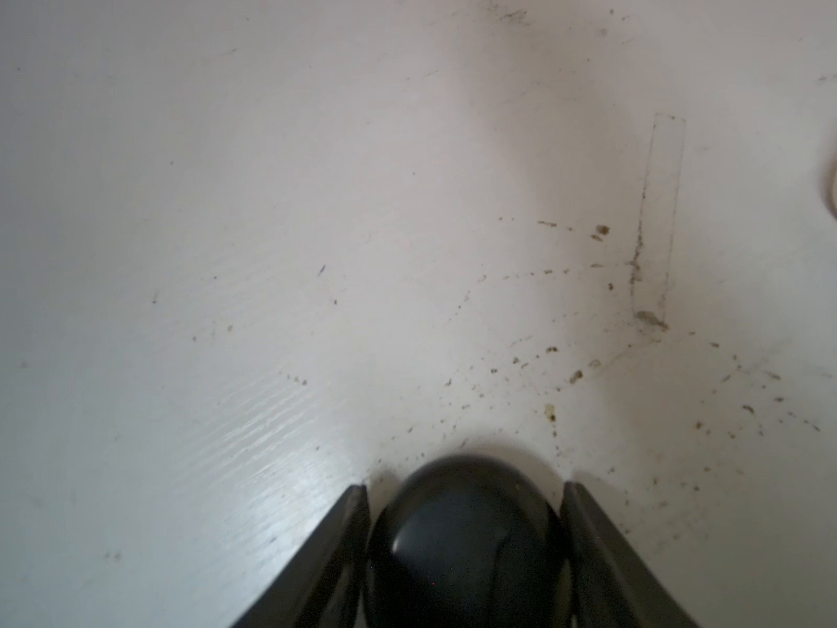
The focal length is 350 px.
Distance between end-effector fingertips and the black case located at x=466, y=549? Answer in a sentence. The black case located at x=466, y=549 is located 0.6 inches from the end effector's fingertips.
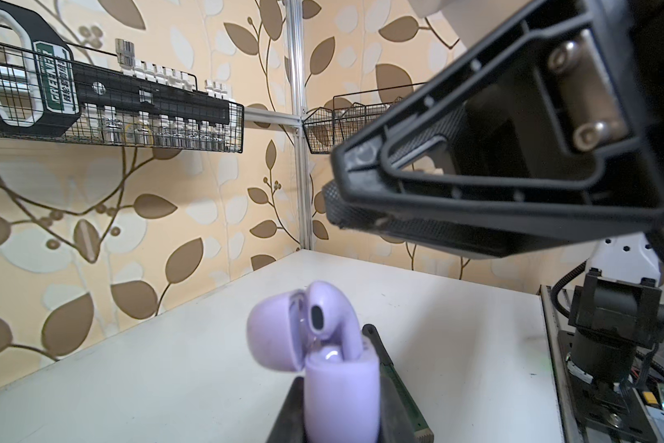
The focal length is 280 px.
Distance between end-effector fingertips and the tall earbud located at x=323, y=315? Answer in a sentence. The tall earbud located at x=323, y=315 is located 1.5 inches from the end effector's fingertips.
